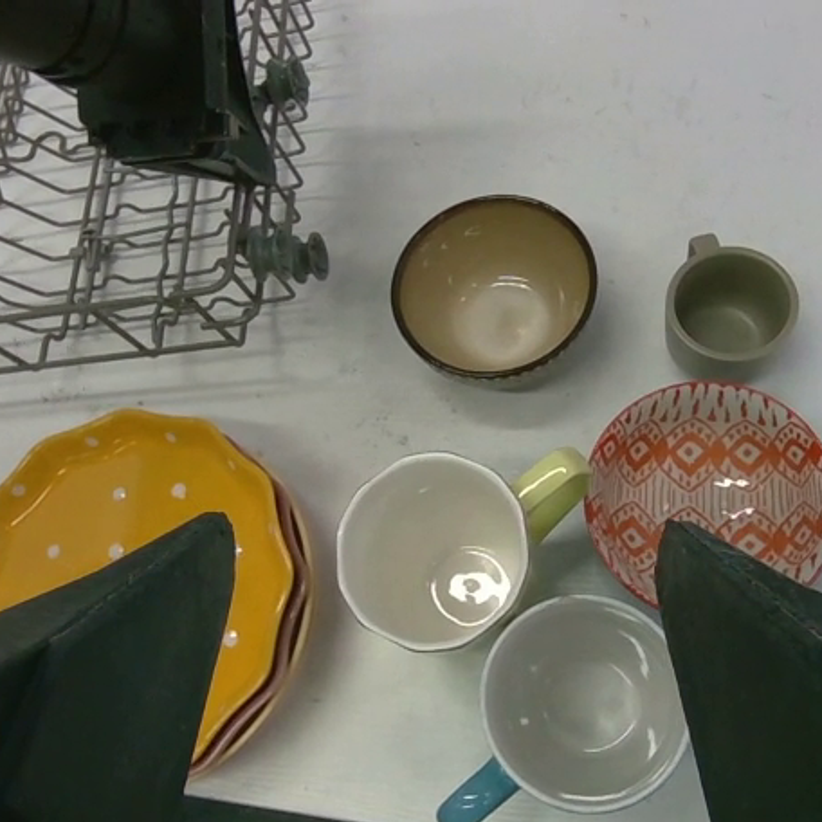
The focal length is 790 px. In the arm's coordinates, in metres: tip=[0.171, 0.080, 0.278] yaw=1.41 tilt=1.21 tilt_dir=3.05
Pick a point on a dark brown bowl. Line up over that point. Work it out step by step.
Dark brown bowl: at (494, 289)
Spot straight below the gripper: (522, 616)
Error right in the image ≈ -0.020 m
Error up in the image ≈ 0.203 m
Image right, in the arm's axes = (cos(yaw), sin(yaw)) = (cos(1.41), sin(1.41)) = (0.160, 0.987)
Image up, in the arm's axes = (-sin(yaw), cos(yaw)) = (-0.987, 0.160)
Move = error right × image right + error up × image up = -0.020 × (0.160, 0.987) + 0.203 × (-0.987, 0.160) = (-0.204, 0.013) m
Goal = tip + move = (0.171, 0.080) + (-0.204, 0.013) = (-0.033, 0.093) m
Length of the move = √((-0.204)² + 0.013²) = 0.204 m
Lined up before the move (within 0.02 m)? 0.204 ≥ 0.02, so no
